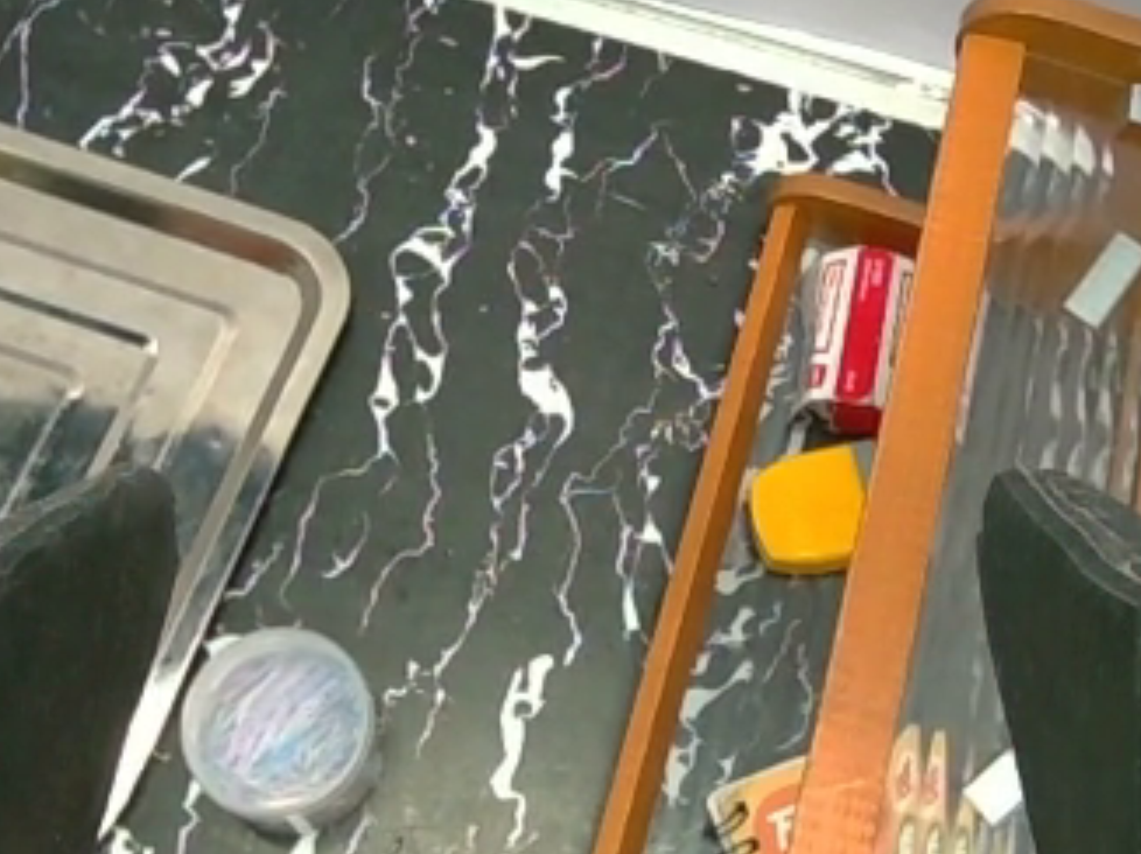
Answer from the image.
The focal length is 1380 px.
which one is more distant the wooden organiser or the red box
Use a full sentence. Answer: In terms of distance to the camera, between the wooden organiser and the red box the larger belongs to the red box.
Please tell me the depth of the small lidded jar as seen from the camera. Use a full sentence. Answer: Relative to the camera, the small lidded jar sits at a depth of 43.4 centimeters.
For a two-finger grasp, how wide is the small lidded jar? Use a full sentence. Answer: The span of the small lidded jar from edge to edge is 6.1 centimeters.
